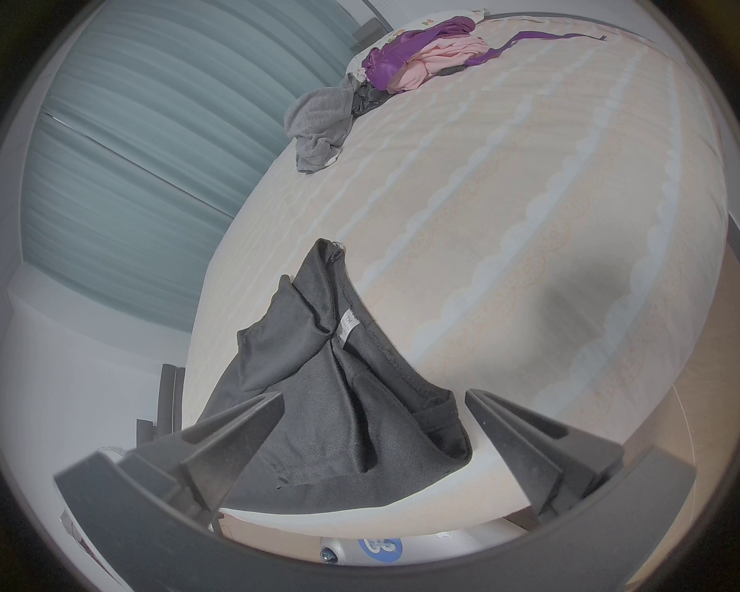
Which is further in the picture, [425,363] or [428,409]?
[425,363]

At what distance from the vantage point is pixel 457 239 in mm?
133

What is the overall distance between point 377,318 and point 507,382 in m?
0.099

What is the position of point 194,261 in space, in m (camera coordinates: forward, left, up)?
(1.434, 1.584, 0.311)

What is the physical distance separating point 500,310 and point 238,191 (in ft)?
5.731

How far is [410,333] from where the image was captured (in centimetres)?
13.4

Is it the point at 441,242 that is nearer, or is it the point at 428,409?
the point at 428,409

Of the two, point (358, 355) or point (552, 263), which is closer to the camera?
point (552, 263)

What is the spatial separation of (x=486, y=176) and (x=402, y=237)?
87mm

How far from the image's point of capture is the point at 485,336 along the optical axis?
103 millimetres

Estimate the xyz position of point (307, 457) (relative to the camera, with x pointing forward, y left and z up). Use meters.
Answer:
(0.130, 0.050, -0.129)

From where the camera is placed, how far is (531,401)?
77 millimetres

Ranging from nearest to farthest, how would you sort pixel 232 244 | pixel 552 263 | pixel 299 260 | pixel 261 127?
pixel 552 263
pixel 299 260
pixel 232 244
pixel 261 127

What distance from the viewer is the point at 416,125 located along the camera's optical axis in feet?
0.702

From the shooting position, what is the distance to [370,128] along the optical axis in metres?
0.296

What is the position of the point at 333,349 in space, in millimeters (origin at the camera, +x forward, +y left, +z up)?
(156, 29, -43)

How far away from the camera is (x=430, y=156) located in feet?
0.585

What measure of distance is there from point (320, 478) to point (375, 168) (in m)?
0.327

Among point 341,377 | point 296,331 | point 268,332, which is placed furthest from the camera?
point 268,332

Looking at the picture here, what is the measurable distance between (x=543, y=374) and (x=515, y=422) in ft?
0.144

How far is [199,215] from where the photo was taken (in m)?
1.208

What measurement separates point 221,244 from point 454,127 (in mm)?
1334

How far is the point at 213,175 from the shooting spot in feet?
3.517
